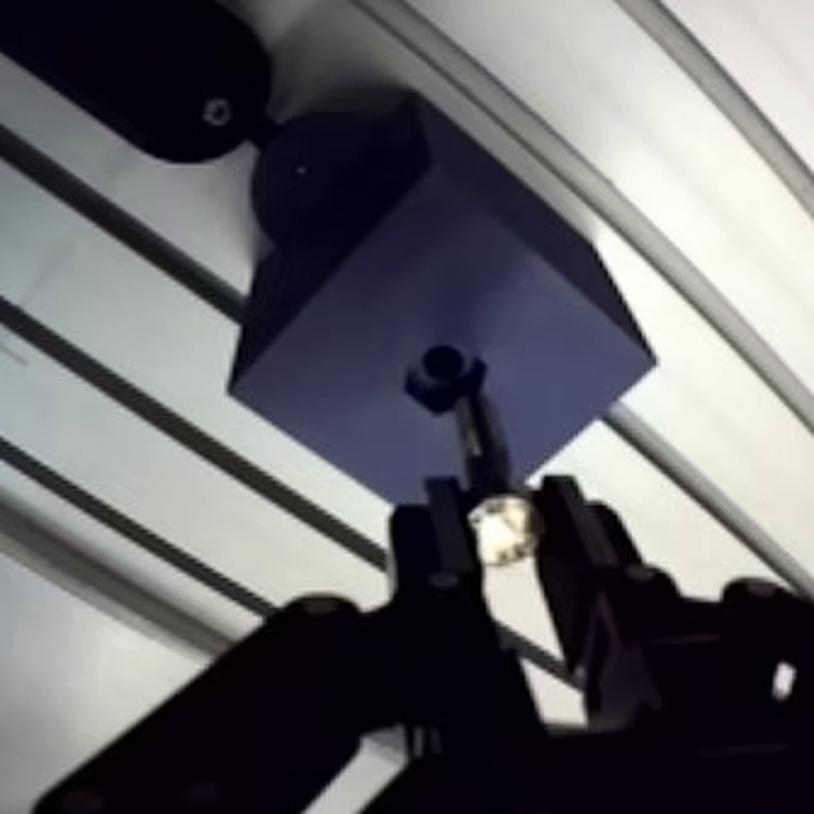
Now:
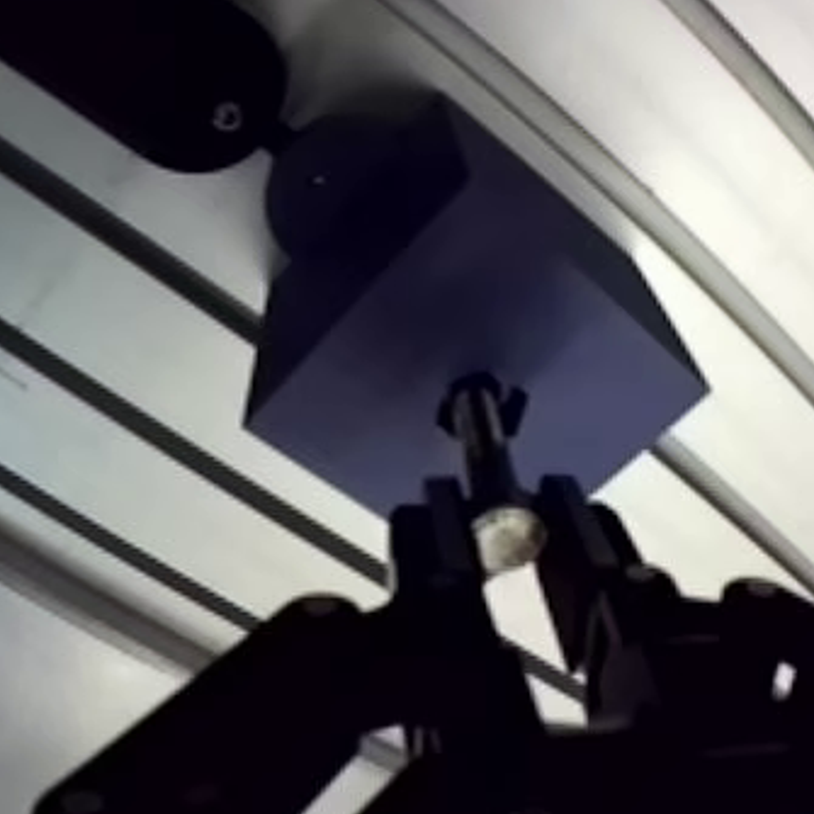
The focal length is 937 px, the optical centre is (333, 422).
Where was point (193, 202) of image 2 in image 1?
[184, 190]
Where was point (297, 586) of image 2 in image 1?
[280, 556]
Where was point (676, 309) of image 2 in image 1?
[630, 290]
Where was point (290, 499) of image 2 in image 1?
[273, 471]
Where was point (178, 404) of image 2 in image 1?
[169, 380]
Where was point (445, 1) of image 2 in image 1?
[418, 5]
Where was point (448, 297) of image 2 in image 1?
[414, 275]
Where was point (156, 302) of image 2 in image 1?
[149, 284]
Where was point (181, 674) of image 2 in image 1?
[171, 644]
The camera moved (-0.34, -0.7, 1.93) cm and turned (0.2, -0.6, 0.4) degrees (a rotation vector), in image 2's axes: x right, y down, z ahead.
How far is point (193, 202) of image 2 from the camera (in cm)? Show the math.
In image 1: (184, 190)
Lens distortion: small
Corrected for the turn = (184, 190) rotated by (-0.2, 0.6, -0.4) degrees = (193, 195)
Shift in y = 195 − 202 = -7 px, too small to triangulate
Estimated depth ≈ 24.8 cm
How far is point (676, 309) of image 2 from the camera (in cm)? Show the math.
In image 1: (630, 290)
Lens distortion: too large to triangulate
Estimated depth ≈ 26.2 cm
